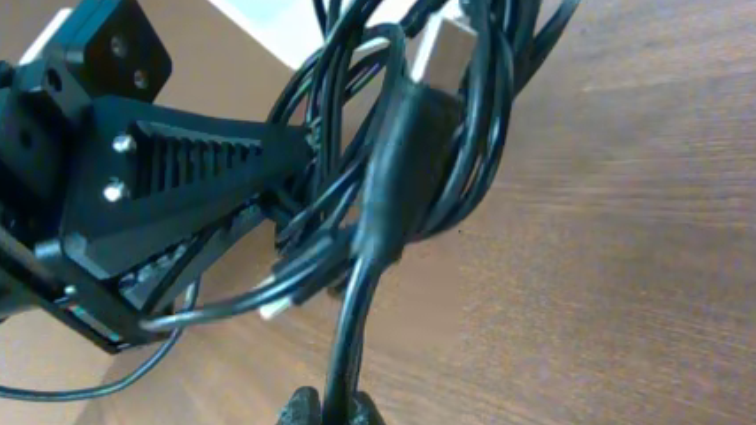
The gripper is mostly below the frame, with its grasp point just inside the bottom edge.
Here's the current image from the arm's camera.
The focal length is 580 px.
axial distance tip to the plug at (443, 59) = 3 centimeters.
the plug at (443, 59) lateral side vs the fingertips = Right.
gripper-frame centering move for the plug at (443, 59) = 2 centimeters to the right, then 5 centimeters up.
